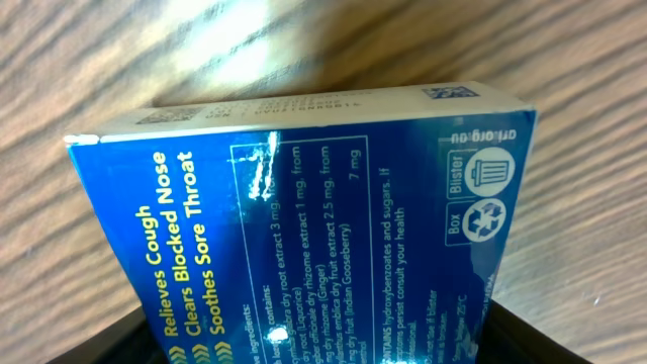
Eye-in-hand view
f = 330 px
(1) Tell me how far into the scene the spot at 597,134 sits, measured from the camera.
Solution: 86 mm.
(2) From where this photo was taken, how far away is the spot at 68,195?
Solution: 96 mm.
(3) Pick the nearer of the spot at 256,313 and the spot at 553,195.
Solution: The spot at 256,313.
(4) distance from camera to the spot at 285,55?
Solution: 79 mm.
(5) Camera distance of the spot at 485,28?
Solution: 76 mm.
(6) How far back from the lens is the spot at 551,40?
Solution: 77 mm.
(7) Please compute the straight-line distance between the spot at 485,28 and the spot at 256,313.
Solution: 81 mm.
